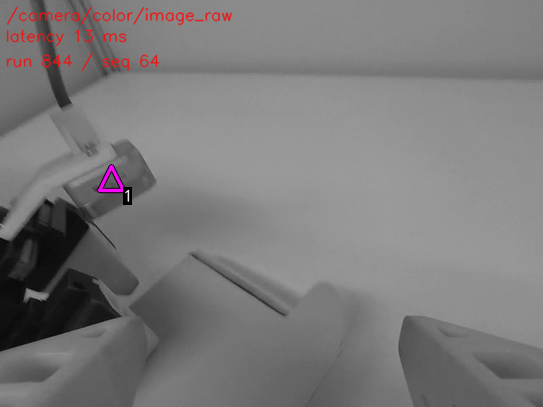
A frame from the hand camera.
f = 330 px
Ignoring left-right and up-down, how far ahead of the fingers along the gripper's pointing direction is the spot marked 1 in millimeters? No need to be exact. approx. 102 mm
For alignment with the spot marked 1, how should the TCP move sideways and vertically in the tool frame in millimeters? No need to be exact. left: 91 mm, up: 5 mm
